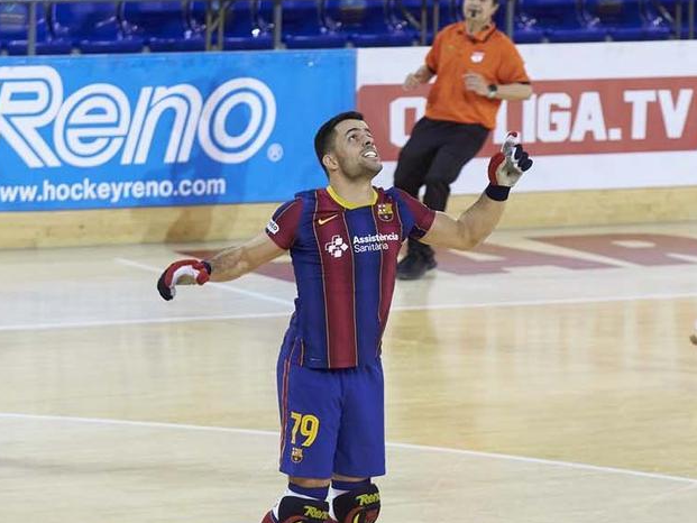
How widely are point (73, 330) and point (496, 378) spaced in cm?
343

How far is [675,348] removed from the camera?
16.7 m

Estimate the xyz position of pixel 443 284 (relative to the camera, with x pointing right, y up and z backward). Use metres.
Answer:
(0.82, -0.20, -19.31)

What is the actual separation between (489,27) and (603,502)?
7.90 m

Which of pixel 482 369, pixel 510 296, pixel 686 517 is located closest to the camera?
pixel 686 517

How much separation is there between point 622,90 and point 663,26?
3.32 m

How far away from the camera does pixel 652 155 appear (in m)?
23.0

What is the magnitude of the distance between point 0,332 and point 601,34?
10.8 m

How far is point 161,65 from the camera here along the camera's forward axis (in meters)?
20.8

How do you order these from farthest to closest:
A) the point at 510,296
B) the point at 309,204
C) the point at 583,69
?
1. the point at 583,69
2. the point at 510,296
3. the point at 309,204

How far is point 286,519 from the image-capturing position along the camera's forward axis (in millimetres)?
8917

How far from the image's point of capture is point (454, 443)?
13.4m

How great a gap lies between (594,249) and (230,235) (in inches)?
137

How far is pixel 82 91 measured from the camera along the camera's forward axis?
20.5m

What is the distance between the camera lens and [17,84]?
2017 centimetres

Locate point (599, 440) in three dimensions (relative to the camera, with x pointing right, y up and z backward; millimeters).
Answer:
(1519, -1083, -13555)

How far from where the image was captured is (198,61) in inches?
824

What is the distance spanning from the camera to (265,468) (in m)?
12.7

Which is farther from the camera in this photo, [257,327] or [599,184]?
[599,184]

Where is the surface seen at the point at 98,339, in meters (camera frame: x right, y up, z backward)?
(-1.86, -0.58, -16.51)

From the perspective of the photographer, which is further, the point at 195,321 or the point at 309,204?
the point at 195,321

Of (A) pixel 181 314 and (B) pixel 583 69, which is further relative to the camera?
(B) pixel 583 69

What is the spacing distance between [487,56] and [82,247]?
4.35 metres
